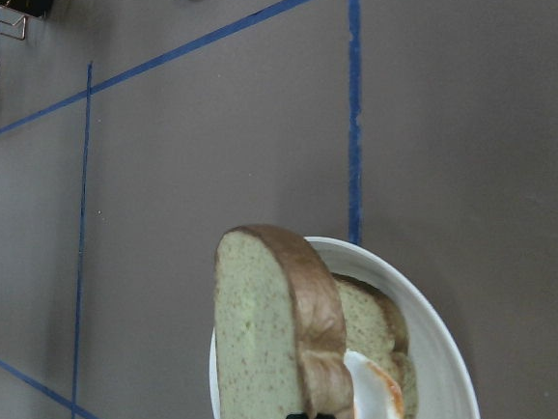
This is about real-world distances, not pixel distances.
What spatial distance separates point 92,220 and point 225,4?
0.31 m

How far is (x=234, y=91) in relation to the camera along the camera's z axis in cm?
39.2

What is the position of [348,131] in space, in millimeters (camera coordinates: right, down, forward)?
(49, -54, 311)

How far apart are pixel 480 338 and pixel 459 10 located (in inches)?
7.49

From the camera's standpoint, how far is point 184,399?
1.360 feet

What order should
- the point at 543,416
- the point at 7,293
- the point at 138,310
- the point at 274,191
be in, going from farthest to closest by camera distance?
the point at 7,293 > the point at 138,310 > the point at 274,191 > the point at 543,416

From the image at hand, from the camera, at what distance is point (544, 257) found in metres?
0.23

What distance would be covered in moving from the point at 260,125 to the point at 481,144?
17.7cm

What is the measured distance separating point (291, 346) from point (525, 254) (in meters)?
0.15

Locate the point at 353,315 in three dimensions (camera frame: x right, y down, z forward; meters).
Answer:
(0.045, 0.064, 0.272)

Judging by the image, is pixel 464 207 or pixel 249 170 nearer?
pixel 464 207

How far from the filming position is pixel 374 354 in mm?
261

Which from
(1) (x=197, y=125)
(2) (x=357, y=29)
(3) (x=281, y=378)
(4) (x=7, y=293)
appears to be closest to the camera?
(3) (x=281, y=378)

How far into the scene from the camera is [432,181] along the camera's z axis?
271mm

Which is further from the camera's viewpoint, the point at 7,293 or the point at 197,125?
the point at 7,293

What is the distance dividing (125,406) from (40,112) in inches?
18.55

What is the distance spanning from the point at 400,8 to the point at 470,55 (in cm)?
6.1

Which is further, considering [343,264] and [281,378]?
[343,264]

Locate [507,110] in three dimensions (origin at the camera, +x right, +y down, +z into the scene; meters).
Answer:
(0.125, -0.054, 0.245)

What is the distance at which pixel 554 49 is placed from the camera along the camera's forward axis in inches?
9.08

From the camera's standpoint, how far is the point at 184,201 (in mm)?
431

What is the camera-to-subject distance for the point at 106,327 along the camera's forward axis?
20.36 inches

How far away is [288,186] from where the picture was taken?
34.5 centimetres
